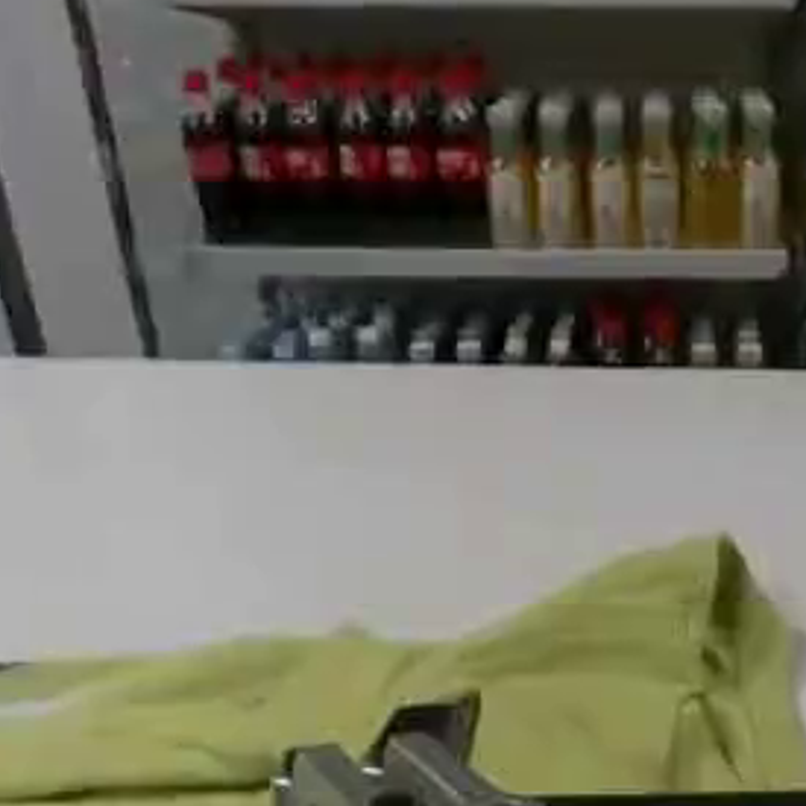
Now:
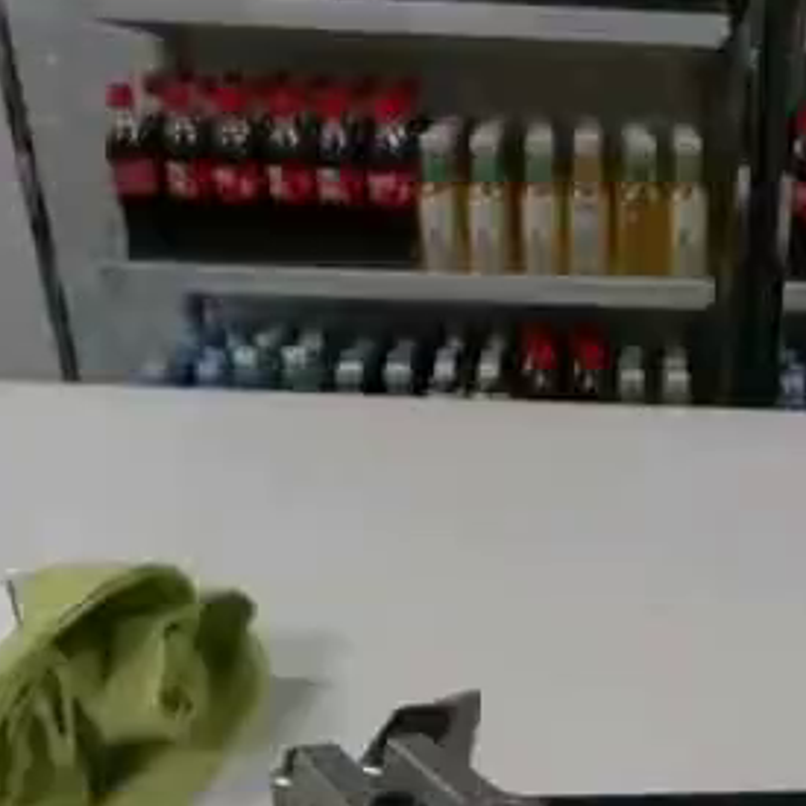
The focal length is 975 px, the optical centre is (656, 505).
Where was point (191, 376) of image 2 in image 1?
[266, 357]
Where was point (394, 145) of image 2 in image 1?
[462, 120]
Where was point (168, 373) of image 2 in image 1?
[243, 354]
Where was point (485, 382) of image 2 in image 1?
[555, 358]
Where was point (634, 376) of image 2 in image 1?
[705, 349]
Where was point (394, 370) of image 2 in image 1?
[464, 347]
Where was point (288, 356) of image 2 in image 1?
[360, 335]
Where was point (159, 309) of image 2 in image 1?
[236, 293]
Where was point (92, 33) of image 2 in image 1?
[167, 22]
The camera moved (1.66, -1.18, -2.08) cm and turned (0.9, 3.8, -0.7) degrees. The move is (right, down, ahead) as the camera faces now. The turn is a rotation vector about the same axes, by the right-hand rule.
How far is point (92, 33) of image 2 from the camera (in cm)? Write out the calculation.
Same point in image 1: (167, 22)
Lens distortion: too large to triangulate
Estimated depth ≈ 140.4 cm
